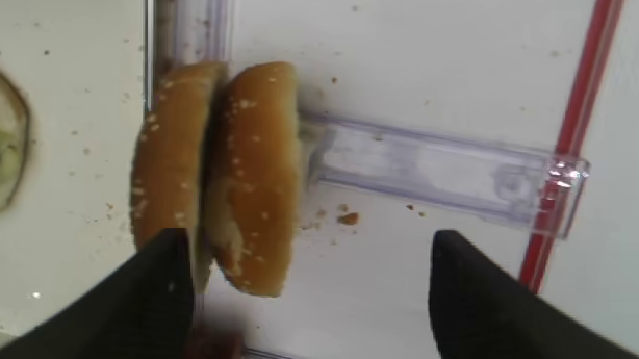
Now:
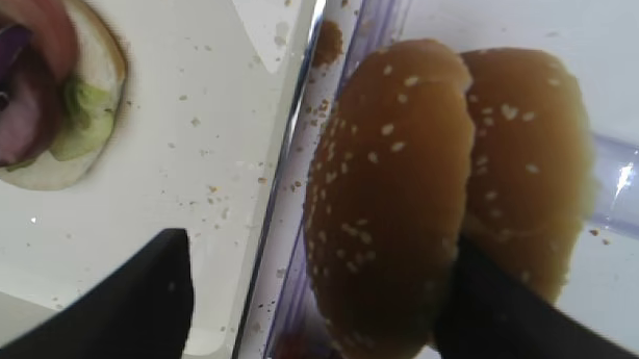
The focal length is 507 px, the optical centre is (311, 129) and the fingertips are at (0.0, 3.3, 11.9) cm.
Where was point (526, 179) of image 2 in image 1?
[253, 146]
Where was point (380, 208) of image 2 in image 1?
[149, 171]
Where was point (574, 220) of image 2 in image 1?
[288, 171]
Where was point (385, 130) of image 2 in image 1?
[150, 119]
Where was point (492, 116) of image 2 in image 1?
[236, 107]
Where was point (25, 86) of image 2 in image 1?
out of view
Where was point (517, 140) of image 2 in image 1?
[248, 121]
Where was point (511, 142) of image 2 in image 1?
[245, 122]
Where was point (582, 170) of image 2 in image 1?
[287, 136]
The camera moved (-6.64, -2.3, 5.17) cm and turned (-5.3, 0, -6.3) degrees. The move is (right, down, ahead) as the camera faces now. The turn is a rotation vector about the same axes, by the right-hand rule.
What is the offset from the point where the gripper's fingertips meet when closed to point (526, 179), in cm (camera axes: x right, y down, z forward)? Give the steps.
Same point in image 1: (253, 146)
Lens distortion: small
Corrected for the turn = (253, 146) rotated by (5.3, 0, 6.3) degrees = (254, 93)
Parallax in x = 254 − 526 = -272 px
Pixels from centre = 254 − 311 = -57 px
Depth = (focal length × move right − pixels from centre × move ahead) ÷ parallax = (507 × (-6.64) − (-57) × 5.17) ÷ (-272) = (-3366.48 − (-294.69)) ÷ (-272) = -3071.79 ÷ (-272) = 11.3 cm
Right of the camera = (x − centre x) × depth ÷ focal length = (526 − 311) × 11.3 ÷ 507 = 4.8 cm
Down from the camera = (y − centre y) × depth ÷ focal length = (179 − 129) × 11.3 ÷ 507 = 1.1 cm
Offset = (right, down, depth) − fingertips = (4.8, 1.1, 11.3) − (0.0, 3.3, 11.9) = (4.8, -2.2, -0.6) cm
Between the fingers? no
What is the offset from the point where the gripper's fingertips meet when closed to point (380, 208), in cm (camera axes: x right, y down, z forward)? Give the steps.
Same point in image 1: (149, 171)
Lens distortion: small
Corrected for the turn = (149, 171) rotated by (5.3, 0, 6.3) degrees = (148, 106)
Parallax in x = 148 − 380 = -232 px
Pixels from centre = 148 − 311 = -163 px
Depth = (focal length × move right − pixels from centre × move ahead) ÷ parallax = (507 × (-6.64) − (-163) × 5.17) ÷ (-232) = (-3366.48 − (-842.71)) ÷ (-232) = -2523.77 ÷ (-232) = 10.9 cm
Right of the camera = (x − centre x) × depth ÷ focal length = (380 − 311) × 10.9 ÷ 507 = 1.5 cm
Down from the camera = (y − centre y) × depth ÷ focal length = (208 − 129) × 10.9 ÷ 507 = 1.7 cm
Offset = (right, down, depth) − fingertips = (1.5, 1.7, 10.9) − (0.0, 3.3, 11.9) = (1.5, -1.6, -1.0) cm
Between the fingers? no
